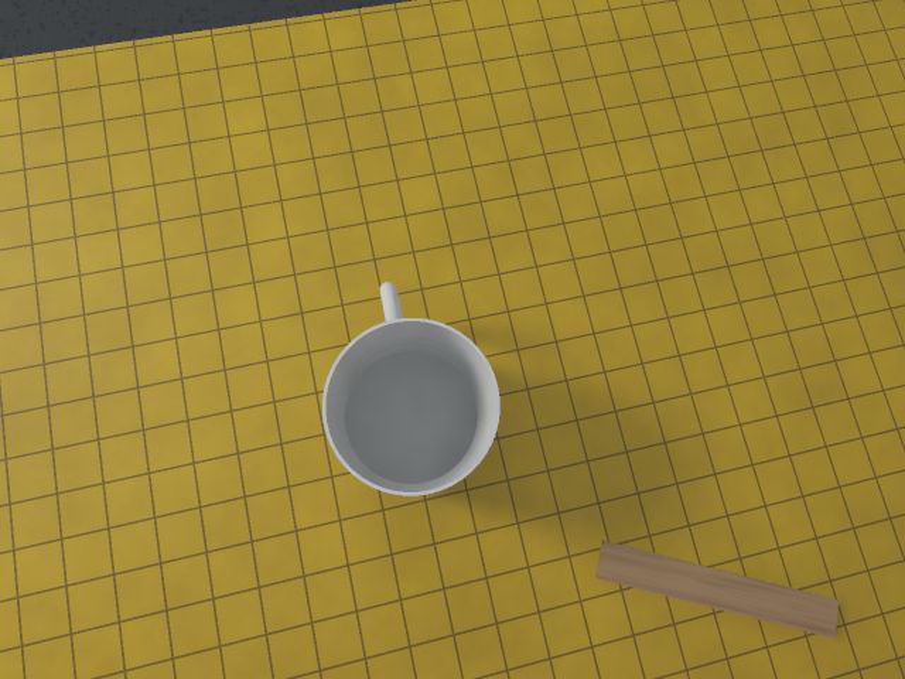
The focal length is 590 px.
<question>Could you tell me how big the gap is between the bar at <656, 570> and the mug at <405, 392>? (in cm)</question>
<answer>Approx. 10.9 cm</answer>
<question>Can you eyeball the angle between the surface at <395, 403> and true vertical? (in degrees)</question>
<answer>Approx. 90 degrees</answer>
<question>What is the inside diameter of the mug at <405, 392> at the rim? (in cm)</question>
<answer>Approx. 9.2 cm</answer>
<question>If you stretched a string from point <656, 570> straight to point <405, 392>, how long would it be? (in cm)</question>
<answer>Approx. 21.0 cm</answer>
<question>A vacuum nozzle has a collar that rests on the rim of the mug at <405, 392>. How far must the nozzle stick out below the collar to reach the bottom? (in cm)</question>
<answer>Approx. 9.2 cm</answer>
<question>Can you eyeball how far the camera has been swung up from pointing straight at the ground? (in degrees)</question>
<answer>Approx. 12 degrees</answer>
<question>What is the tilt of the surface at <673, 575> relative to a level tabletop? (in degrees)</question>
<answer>Approx. 0 degrees</answer>
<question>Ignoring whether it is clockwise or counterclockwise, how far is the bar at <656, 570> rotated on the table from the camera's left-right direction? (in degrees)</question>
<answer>Approx. 14 degrees</answer>
